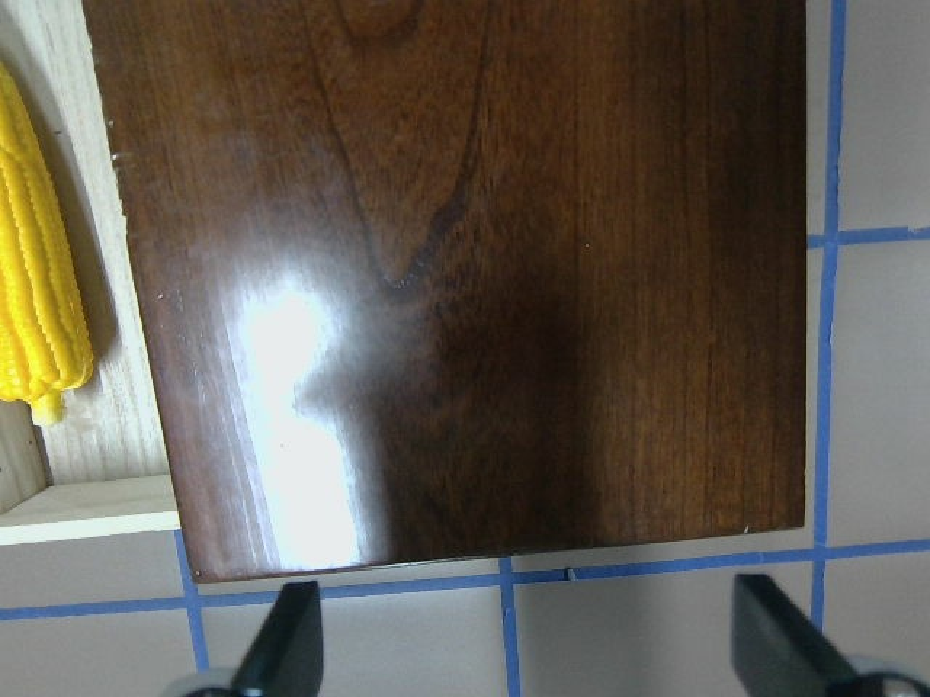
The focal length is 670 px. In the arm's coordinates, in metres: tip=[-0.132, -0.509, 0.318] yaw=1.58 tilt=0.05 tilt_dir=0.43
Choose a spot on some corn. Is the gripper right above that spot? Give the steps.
Corn: pixel (47, 359)
Going straight down, the gripper lands at: (496, 450)
Offset right in the image ≈ -0.256 m
Offset up in the image ≈ 0.022 m
Image right, in the arm's axes = (cos(yaw), sin(yaw)) = (cos(1.58), sin(1.58)) = (-0.009, 1.000)
Image up, in the arm's axes = (-sin(yaw), cos(yaw)) = (-1.000, -0.009)
Move = offset right * image right + offset up * image up = -0.256 * (-0.009, 1.000) + 0.022 * (-1.000, -0.009) = (-0.020, -0.256) m
Target = tip + move = (-0.132, -0.509) + (-0.020, -0.256) = (-0.152, -0.765) m
Distance to move = sqrt((-0.020)^2 + (-0.256)^2) = 0.257 m
Lined up (within 0.02 m)? 0.257 >= 0.02, so no
